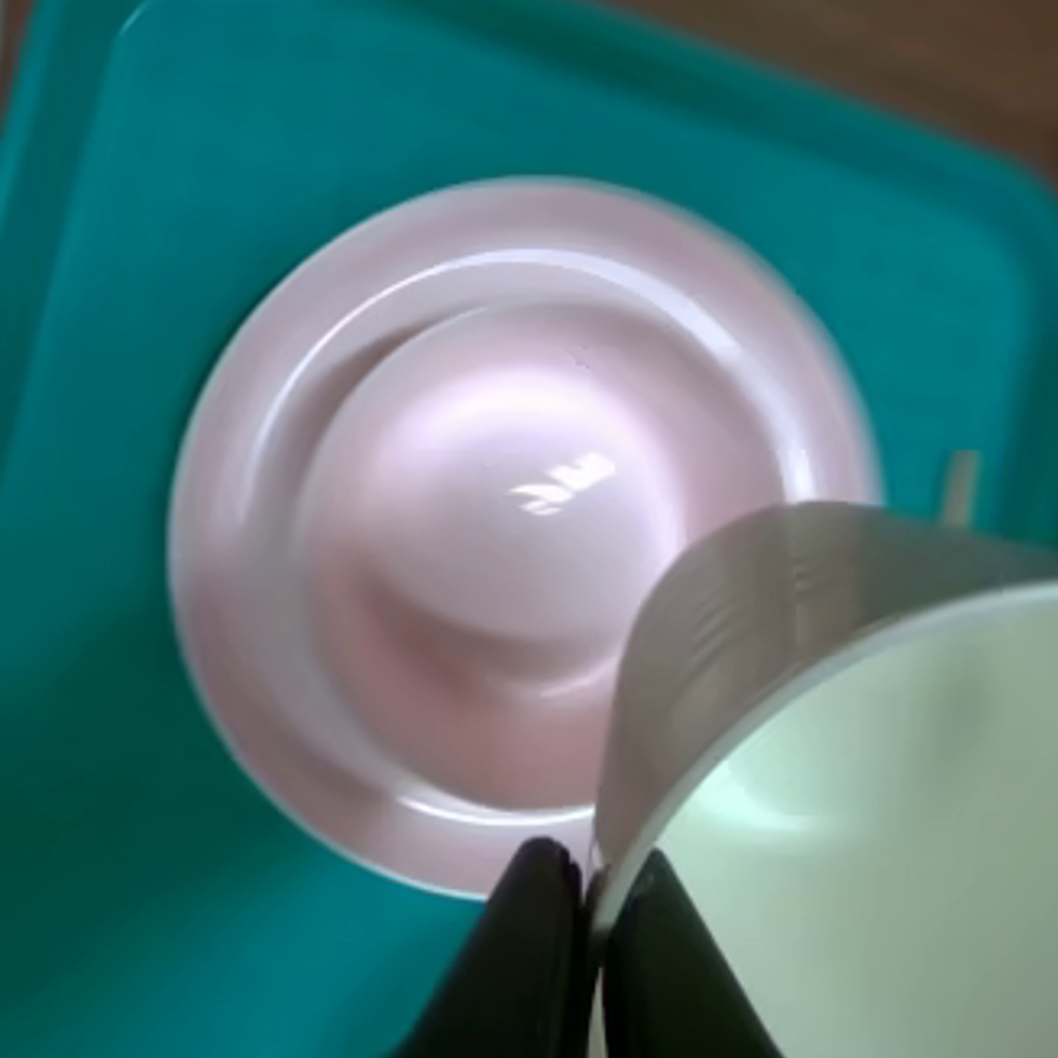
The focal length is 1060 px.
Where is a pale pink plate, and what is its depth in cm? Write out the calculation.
Pixel: (529, 386)
Endpoints: (259, 782), (708, 226)
Apparent size = sqrt((708 - 259)^2 + (782 - 226)^2) = 715 px
Real size: about 18.4 cm
Depth = focal length * real size / apparent size = 1060 * 18.4 / 715 = 27.3 cm
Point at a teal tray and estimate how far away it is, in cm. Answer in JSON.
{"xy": [82, 930], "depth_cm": 26.8}
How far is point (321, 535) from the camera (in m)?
0.27
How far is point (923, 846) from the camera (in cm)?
15.0
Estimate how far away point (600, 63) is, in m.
0.29
